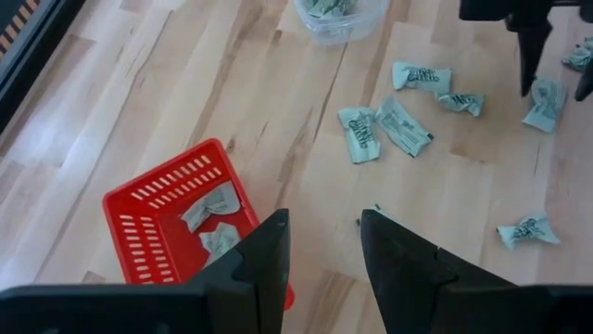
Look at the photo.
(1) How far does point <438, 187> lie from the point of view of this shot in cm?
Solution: 28.4 centimetres
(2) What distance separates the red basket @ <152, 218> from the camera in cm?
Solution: 29.6 centimetres
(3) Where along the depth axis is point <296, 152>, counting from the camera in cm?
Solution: 30.9 centimetres
